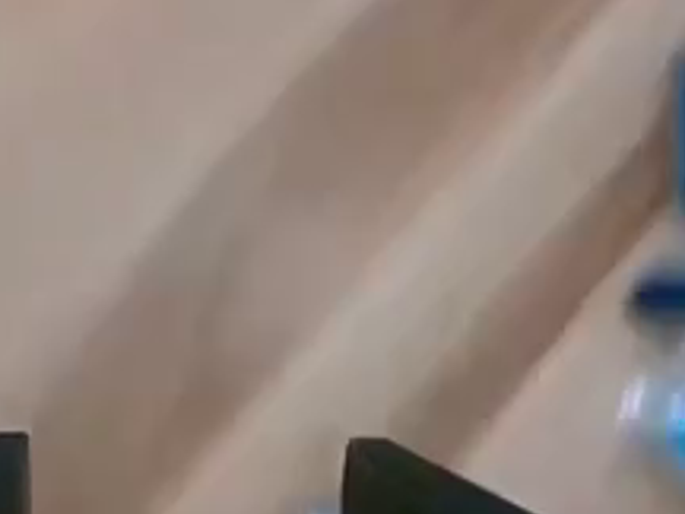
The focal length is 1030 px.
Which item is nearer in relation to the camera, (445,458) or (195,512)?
(195,512)

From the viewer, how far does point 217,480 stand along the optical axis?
223mm

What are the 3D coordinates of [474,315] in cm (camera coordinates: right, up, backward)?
(2.9, -1.4, -25.3)

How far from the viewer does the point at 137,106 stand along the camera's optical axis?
23.2 centimetres

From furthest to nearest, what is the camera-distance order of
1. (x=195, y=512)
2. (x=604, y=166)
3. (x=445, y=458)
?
(x=604, y=166) → (x=445, y=458) → (x=195, y=512)

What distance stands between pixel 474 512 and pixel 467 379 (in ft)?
0.532

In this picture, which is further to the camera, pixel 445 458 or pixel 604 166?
pixel 604 166

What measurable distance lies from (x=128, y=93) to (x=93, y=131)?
0.040 feet

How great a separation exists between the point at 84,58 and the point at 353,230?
0.241ft

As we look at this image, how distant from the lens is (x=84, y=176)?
8.85 inches

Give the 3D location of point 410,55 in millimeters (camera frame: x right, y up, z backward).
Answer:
(14, 48, -260)

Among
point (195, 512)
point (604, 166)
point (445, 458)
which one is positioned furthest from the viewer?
point (604, 166)

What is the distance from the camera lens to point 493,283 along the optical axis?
25.6 centimetres

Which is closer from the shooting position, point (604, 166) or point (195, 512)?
point (195, 512)

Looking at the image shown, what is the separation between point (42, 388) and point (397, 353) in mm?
82

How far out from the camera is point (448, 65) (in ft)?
0.862

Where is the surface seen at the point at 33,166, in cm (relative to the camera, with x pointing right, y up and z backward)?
(-6.8, 2.0, -22.1)

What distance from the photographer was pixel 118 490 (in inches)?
8.46

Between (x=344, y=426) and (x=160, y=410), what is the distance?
4.2cm

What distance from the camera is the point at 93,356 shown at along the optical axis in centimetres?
21.8

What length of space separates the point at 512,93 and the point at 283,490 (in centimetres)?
11.1

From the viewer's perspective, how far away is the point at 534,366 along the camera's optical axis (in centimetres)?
25.6

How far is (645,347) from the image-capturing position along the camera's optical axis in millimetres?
268
